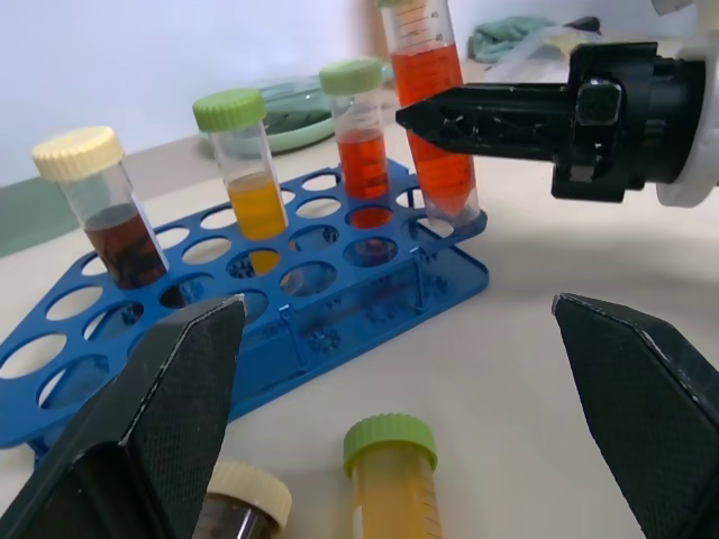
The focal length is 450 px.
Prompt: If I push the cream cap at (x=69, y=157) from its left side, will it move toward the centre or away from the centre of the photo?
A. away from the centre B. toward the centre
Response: B

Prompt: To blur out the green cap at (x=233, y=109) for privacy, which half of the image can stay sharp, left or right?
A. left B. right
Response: B

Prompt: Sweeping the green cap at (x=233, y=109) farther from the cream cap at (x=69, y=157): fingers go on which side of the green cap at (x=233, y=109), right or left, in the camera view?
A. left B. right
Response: A

